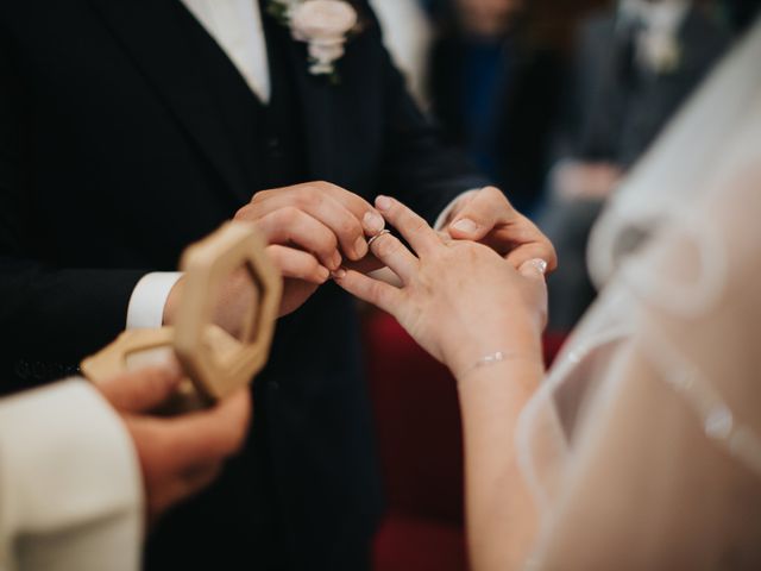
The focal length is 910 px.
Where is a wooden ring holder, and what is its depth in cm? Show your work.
Location: (195, 319)
Edges: (100, 381), (266, 255)
Size in the image = sqrt((266 - 100)**2 + (381 - 255)**2) = 208 px
True size ~ 9.0 cm
Depth = focal length * true size / size in the image = 910 * 9.0 / 208 = 39.4 cm
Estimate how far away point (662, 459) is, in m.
0.381
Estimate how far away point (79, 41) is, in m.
0.516
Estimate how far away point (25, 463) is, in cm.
37.4
